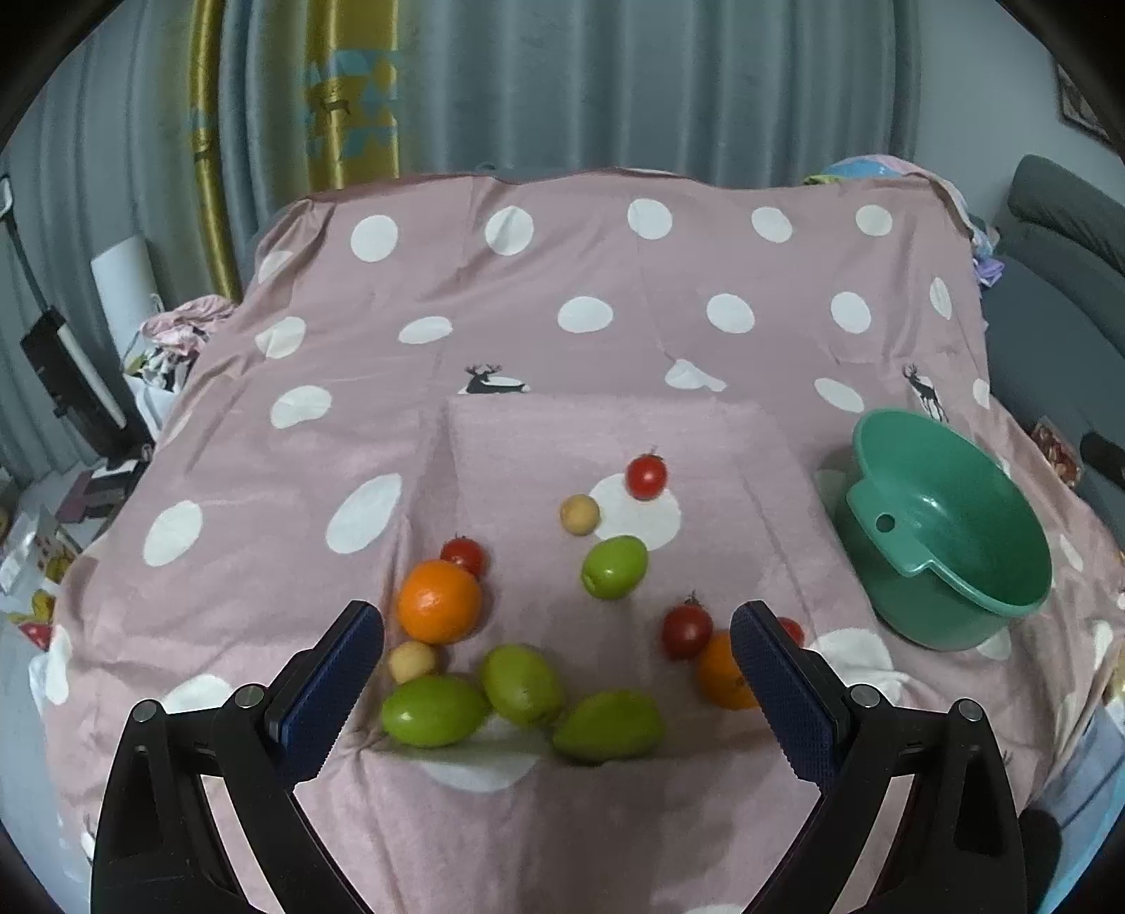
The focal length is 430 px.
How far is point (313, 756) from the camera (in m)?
0.062
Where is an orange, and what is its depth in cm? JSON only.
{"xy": [439, 597], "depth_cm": 20.8}
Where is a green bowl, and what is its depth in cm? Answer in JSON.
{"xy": [915, 484], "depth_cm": 29.7}
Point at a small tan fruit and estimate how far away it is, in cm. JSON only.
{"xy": [580, 512], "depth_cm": 27.8}
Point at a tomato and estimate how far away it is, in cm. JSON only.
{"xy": [646, 477], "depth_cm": 30.5}
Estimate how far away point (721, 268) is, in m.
0.538
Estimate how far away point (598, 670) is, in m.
0.219
